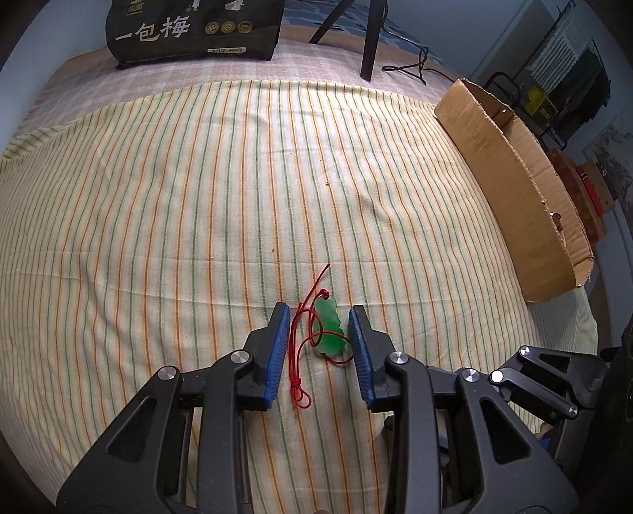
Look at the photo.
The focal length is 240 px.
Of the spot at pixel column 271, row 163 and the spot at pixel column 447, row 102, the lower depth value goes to the spot at pixel column 271, row 163.
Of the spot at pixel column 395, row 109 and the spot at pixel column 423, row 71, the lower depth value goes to the spot at pixel column 395, row 109.
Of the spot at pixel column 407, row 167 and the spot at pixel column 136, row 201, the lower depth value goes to the spot at pixel column 136, row 201.
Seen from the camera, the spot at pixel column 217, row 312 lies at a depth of 11.2 cm.
